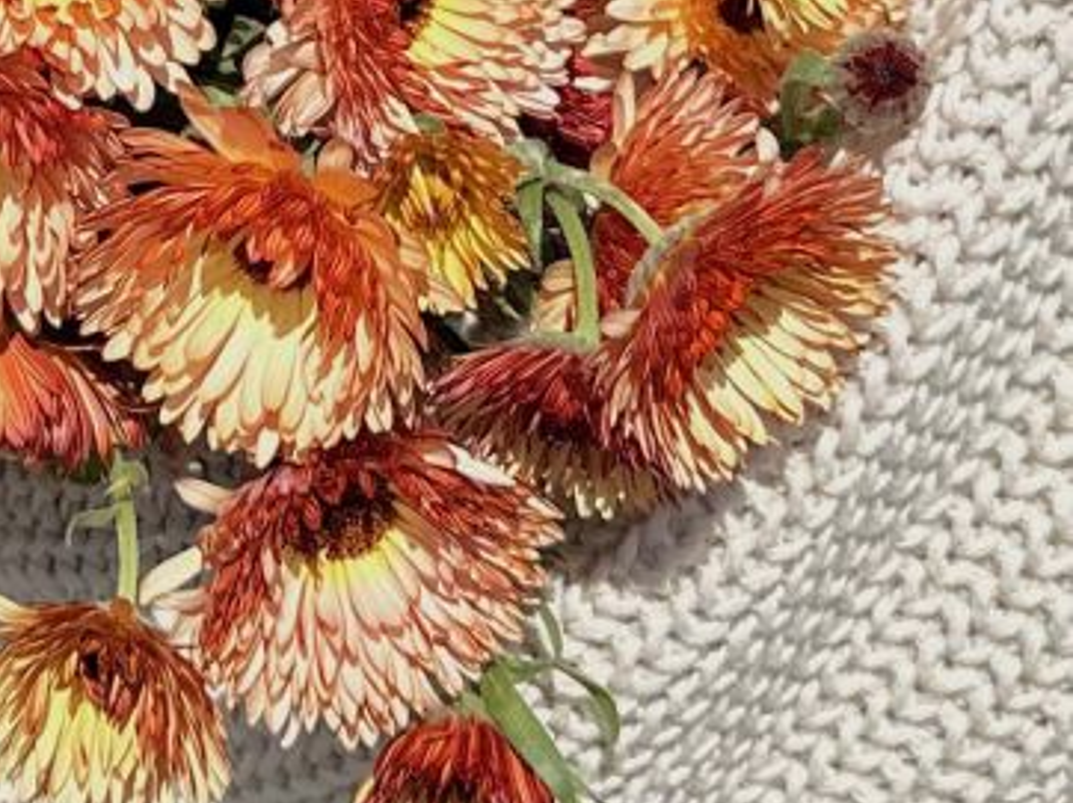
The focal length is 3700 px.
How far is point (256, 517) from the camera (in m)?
0.692
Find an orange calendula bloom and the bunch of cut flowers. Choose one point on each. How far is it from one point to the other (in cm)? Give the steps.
Orange calendula bloom: pixel (363, 582), depth ≈ 68.8 cm
Bunch of cut flowers: pixel (84, 54), depth ≈ 68.0 cm
Gap across the image ≈ 11.1 cm
Depth gap = 68.8 − 68.0 = 0.8 cm
Straight-line distance = √(gap across the image² + depth gap²) = √(11.1² + 0.8²) = 11.1 cm
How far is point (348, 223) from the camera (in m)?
0.677
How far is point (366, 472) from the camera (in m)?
0.692
